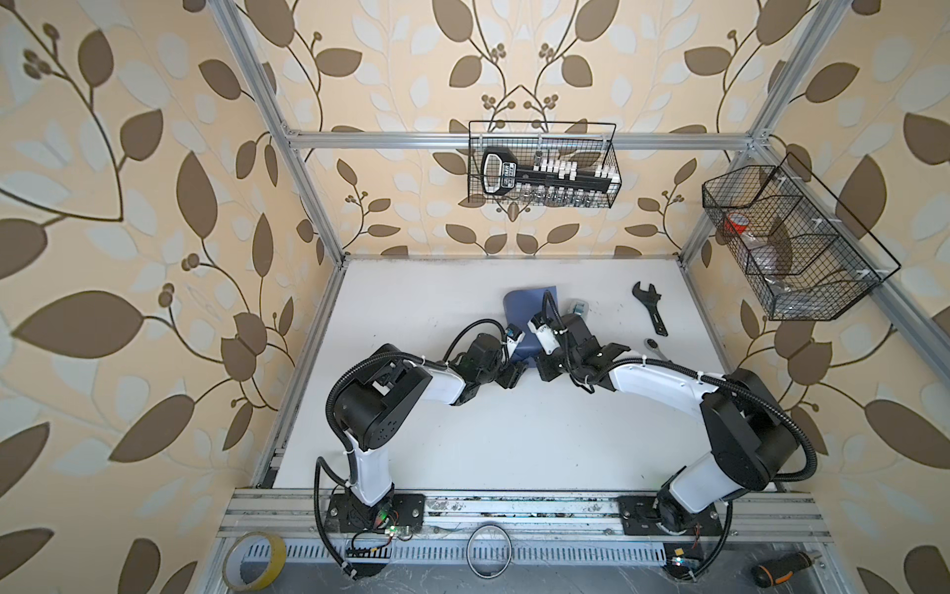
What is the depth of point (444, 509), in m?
0.766
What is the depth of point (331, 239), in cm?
119.1
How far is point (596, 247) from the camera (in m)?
1.232
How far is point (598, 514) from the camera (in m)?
0.765
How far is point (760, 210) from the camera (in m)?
0.880
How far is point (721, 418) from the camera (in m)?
0.448
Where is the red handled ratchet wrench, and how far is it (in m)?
(649, 342), 1.003 m
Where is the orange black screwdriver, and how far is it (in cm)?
(769, 572), 66.5 cm
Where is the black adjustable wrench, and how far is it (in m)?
(650, 297), 1.107 m
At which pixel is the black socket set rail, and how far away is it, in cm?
(501, 172), 85.1 cm
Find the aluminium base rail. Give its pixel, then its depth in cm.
(256, 527), 74.7 cm
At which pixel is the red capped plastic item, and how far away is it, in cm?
(736, 220), 89.5 cm
